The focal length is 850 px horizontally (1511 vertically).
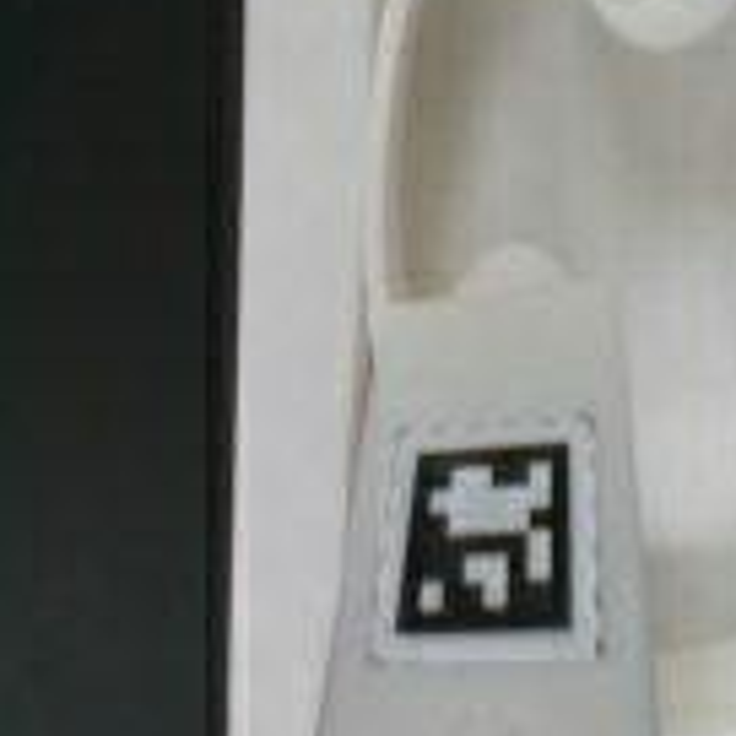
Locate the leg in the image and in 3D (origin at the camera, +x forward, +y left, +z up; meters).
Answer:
(478, 652), at (0.092, -0.012, -0.017)

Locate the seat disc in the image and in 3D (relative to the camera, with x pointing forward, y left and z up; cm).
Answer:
(630, 219), at (15.4, -4.8, 1.5)

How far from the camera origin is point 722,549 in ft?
0.515

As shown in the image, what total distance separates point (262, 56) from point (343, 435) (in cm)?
3.8

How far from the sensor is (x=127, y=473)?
0.195 m

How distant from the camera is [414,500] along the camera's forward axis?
0.108 meters

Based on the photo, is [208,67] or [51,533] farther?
[51,533]

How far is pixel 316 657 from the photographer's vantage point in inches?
6.18

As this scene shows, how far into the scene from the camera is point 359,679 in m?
0.093

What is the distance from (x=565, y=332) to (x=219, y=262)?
85 millimetres

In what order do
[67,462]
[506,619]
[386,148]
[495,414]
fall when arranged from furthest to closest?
[67,462]
[386,148]
[495,414]
[506,619]

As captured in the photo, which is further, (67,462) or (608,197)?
(67,462)

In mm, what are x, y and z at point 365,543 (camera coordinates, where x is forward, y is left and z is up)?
(106, 0, -12)

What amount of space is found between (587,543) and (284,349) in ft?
0.222

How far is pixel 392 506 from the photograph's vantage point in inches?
4.29

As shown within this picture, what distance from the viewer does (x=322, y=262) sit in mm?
146

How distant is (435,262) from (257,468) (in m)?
0.040

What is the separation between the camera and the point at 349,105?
0.142 metres

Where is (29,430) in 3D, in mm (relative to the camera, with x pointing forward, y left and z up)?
(199, 76, -8)
